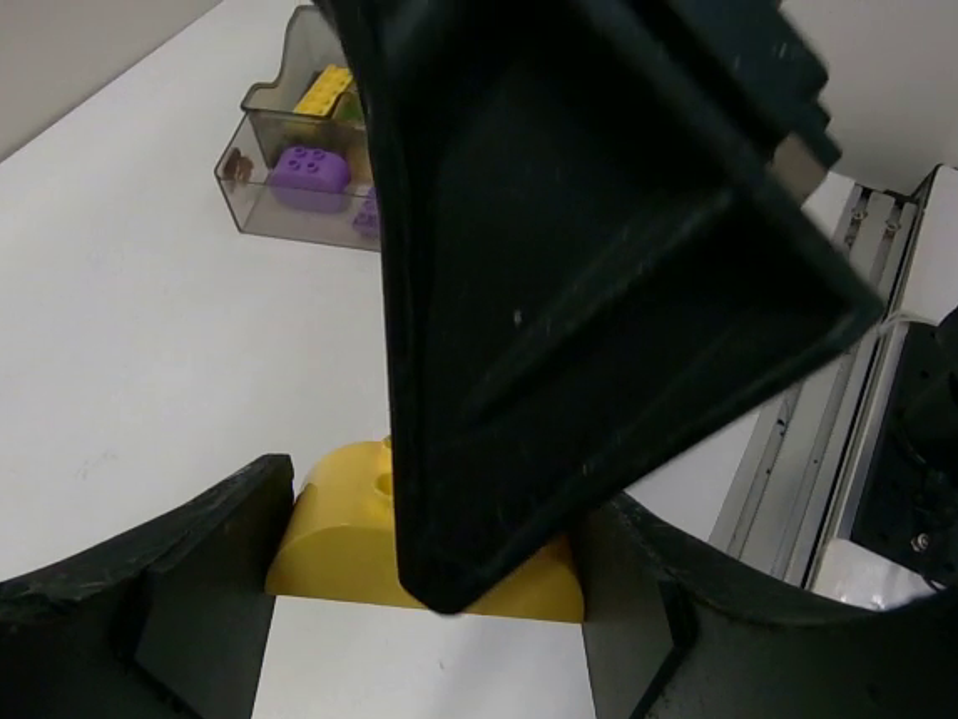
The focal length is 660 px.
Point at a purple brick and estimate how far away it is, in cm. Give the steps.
Pixel: (311, 176)
Opposite edges: (271, 173), (346, 185)
Size in pixels = sqrt((346 - 271)^2 + (185 - 173)^2) = 76 px
Physical size ≈ 6.4 cm
Depth = focal length * physical size / size in pixels = 660 * 6.4 / 76 = 55.6 cm
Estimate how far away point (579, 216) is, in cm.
8.2
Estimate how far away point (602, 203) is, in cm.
8.1
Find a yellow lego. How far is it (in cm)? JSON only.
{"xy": [333, 79], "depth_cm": 64.6}
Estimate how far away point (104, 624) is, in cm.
7.0
